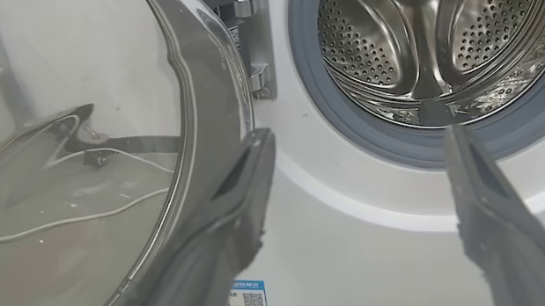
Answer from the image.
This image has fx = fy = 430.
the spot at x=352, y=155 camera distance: 51.0 cm
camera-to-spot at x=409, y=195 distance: 52.1 cm
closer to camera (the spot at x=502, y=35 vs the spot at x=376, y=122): The spot at x=376, y=122
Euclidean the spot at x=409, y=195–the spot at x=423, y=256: 9.0 cm
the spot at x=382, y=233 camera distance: 53.8 cm
